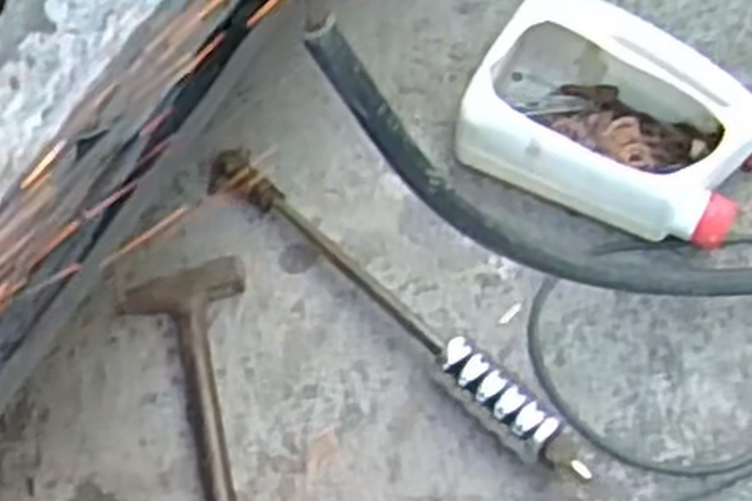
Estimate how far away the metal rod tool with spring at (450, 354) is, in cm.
89.1
